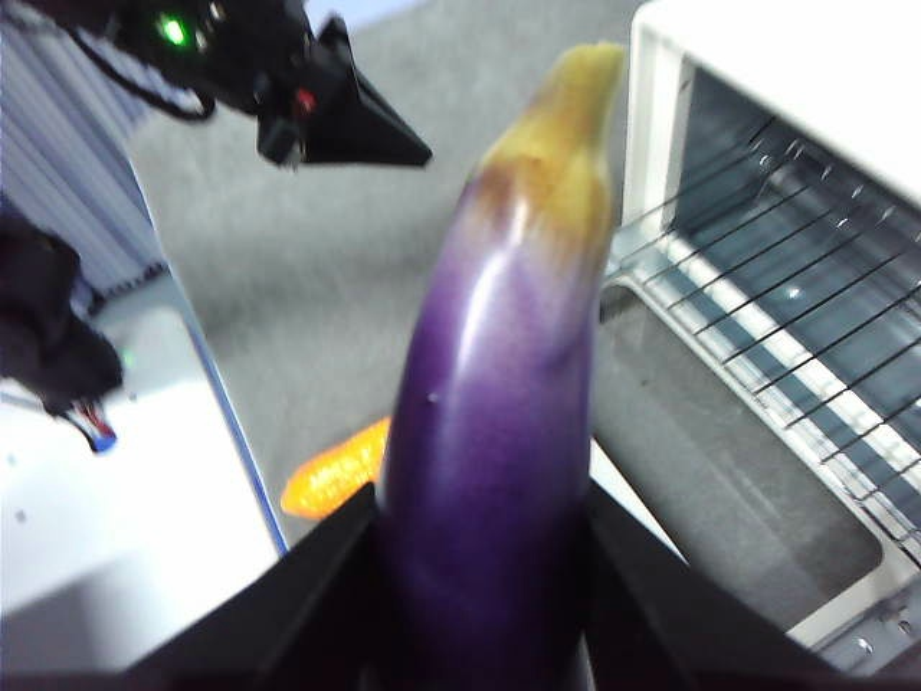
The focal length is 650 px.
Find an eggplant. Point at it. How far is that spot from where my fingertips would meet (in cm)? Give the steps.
Where the fingertips would meet: at (477, 499), depth ≈ 12.3 cm
Eggplant: at (497, 418), depth ≈ 8.6 cm
Forward = object depth − fingertip depth = 8.6 − 12.3 = -3.7 cm
Right of the fingertips ≈ 0.2 cm
Down from the fingertips ≈ -2.0 cm
Straight-line distance = √(forward² + right² + down²) = √((-3.7)² + 0.2² + (-2.0)²) = 4.2 cm
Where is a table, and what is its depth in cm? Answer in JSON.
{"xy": [333, 275], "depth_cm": 53.8}
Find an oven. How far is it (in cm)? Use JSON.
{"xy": [806, 87], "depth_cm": 28.1}
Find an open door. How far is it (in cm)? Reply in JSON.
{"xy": [720, 477], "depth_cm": 39.8}
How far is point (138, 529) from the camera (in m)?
0.449
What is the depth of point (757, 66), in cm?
29.3
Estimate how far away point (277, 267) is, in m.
0.552
